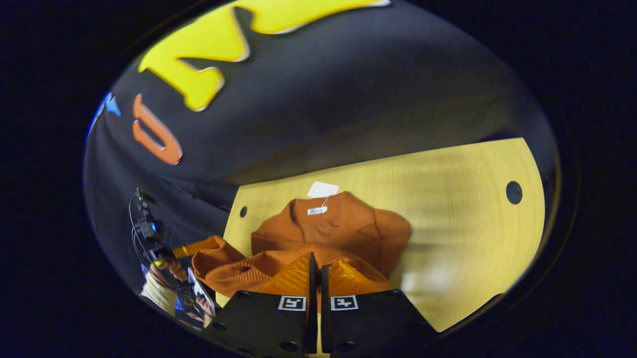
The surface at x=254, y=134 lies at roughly 0.239 m from the camera.
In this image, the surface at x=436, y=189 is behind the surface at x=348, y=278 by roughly 0.175 m.
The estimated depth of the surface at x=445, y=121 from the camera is 0.172 m.
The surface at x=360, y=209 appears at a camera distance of 0.320 m.
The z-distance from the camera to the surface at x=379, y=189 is 0.340 m.
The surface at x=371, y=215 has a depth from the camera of 0.301 m.
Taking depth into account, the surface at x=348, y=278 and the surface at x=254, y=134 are 0.258 m apart.
